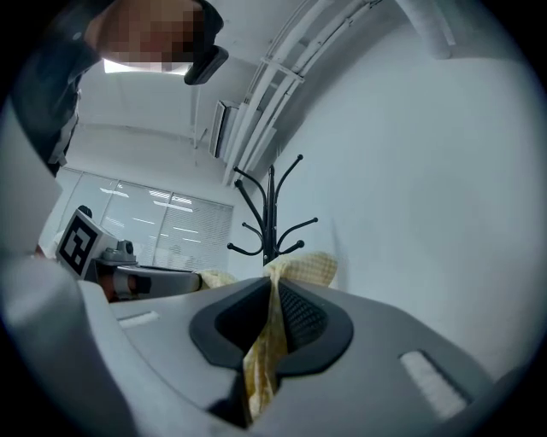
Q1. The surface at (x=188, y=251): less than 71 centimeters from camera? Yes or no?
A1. no

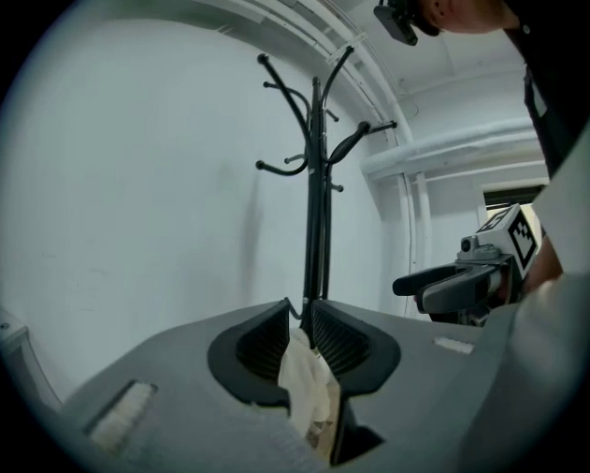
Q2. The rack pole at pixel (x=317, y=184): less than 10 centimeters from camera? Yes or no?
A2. no

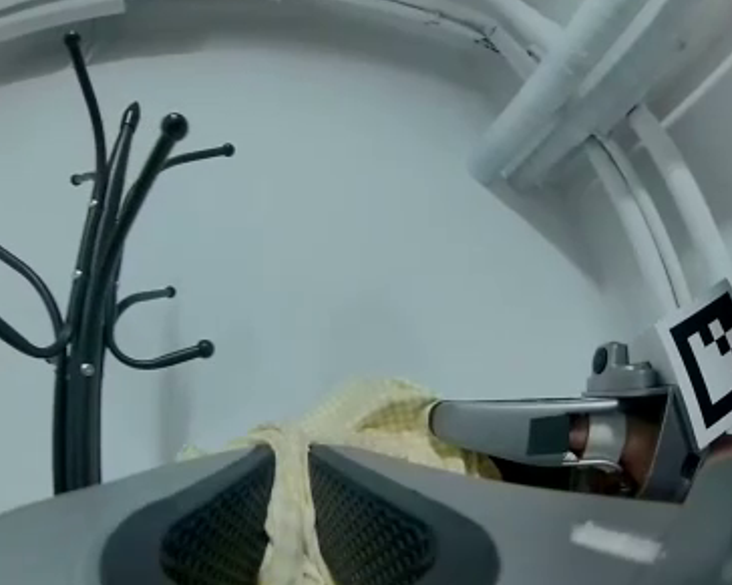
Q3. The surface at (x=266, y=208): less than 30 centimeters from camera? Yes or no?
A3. no

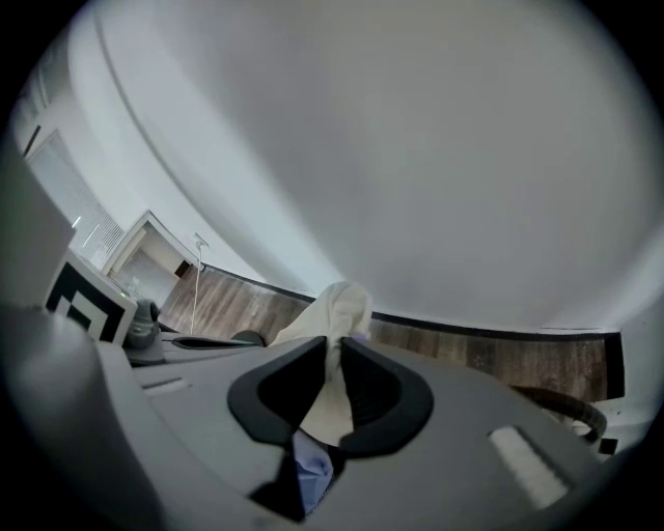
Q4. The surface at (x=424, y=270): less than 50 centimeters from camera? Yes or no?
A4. yes

